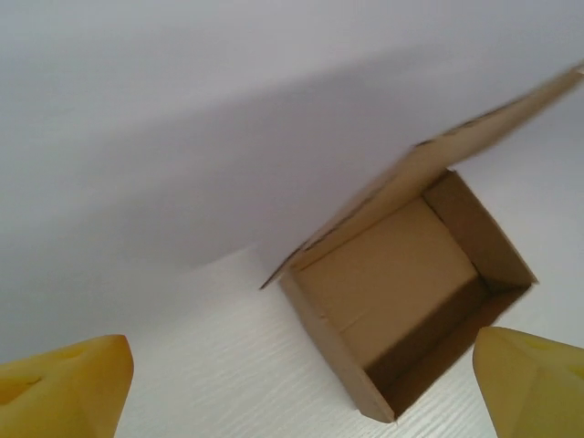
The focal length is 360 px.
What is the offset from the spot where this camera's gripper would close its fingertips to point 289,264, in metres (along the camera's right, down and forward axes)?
(-0.002, -0.006, 0.136)

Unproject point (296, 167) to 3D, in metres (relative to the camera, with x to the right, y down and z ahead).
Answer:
(0.006, -0.041, 0.288)

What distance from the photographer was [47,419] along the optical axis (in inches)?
2.58

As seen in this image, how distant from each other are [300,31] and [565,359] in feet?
1.134

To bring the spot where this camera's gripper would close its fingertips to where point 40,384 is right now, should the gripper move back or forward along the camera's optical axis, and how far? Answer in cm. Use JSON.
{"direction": "back", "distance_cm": 2.5}

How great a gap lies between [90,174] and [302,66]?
20.3 centimetres

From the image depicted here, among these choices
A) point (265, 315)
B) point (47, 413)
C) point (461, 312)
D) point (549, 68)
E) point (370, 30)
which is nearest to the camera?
point (47, 413)

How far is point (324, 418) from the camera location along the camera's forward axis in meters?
0.227

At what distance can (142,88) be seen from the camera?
0.277m

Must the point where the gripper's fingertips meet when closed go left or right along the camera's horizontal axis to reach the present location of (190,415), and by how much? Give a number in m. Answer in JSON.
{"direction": "left", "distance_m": 0.060}

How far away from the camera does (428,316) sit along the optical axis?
26.9cm

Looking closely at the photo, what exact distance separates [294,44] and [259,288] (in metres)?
0.232

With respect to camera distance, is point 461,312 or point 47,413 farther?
point 461,312

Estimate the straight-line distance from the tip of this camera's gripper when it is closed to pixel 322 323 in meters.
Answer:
0.123

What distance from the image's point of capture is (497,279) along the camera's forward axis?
0.907 feet

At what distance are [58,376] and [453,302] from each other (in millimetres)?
274

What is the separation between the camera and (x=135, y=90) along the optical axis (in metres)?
0.275

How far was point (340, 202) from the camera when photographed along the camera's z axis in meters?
0.288

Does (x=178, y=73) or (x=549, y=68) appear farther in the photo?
(x=549, y=68)

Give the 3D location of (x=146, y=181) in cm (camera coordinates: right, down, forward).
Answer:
(-10.1, -2.7, 25.2)

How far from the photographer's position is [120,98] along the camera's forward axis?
0.883 feet

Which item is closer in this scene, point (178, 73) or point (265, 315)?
point (265, 315)

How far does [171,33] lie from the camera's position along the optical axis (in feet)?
0.993

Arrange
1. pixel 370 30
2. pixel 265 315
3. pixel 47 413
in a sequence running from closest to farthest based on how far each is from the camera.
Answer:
1. pixel 47 413
2. pixel 265 315
3. pixel 370 30

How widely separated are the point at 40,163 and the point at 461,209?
0.996ft

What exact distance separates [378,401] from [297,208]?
0.464 ft

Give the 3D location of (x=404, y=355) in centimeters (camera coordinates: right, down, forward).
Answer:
(8.2, 9.7, 25.4)
